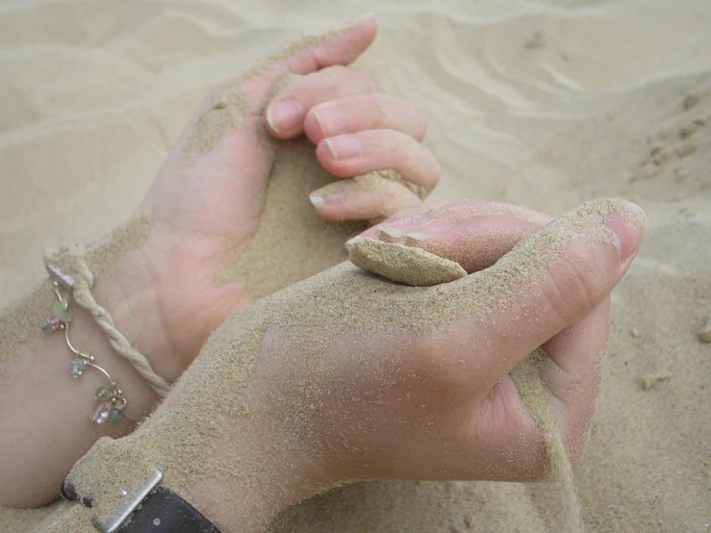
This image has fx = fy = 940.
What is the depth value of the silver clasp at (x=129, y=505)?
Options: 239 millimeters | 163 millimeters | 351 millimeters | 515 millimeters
239 millimeters
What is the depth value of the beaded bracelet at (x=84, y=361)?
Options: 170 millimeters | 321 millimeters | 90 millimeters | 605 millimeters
321 millimeters
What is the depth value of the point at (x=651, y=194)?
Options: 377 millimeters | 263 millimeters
377 millimeters
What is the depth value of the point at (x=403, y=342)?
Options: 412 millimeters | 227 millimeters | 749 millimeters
227 millimeters
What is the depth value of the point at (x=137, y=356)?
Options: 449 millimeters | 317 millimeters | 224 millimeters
317 millimeters
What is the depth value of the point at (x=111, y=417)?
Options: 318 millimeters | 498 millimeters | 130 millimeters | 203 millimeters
318 millimeters
